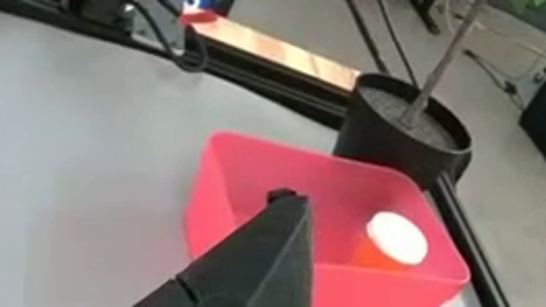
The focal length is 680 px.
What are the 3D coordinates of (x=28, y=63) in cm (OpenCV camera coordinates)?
(-19.1, -7.3, 57.2)

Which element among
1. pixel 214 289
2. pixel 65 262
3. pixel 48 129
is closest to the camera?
pixel 214 289

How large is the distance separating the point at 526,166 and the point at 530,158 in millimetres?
131

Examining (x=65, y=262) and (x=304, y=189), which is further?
(x=304, y=189)

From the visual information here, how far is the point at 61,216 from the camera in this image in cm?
45.1

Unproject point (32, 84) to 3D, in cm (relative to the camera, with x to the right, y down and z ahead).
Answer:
(-18.2, -5.5, 55.3)

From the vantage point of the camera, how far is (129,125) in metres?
0.56

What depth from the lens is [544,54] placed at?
495.8 cm

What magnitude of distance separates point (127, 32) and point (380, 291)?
362 mm

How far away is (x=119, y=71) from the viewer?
2.040 ft

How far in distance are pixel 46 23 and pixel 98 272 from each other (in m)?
0.29

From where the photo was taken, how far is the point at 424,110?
0.61m

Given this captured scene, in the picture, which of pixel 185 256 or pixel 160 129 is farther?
pixel 160 129

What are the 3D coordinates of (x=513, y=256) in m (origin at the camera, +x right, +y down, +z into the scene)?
(0.912, 0.390, 2.463)

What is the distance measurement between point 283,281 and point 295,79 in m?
0.66

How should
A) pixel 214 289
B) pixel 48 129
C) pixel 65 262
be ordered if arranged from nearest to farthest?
pixel 214 289 < pixel 65 262 < pixel 48 129

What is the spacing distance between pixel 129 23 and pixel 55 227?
278mm

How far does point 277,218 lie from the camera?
0.316 feet

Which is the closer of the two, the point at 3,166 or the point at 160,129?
the point at 3,166

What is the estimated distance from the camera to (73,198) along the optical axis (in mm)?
470

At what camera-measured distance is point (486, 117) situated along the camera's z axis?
3.58 m

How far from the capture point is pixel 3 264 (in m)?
0.40

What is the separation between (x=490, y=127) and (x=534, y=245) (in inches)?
39.69
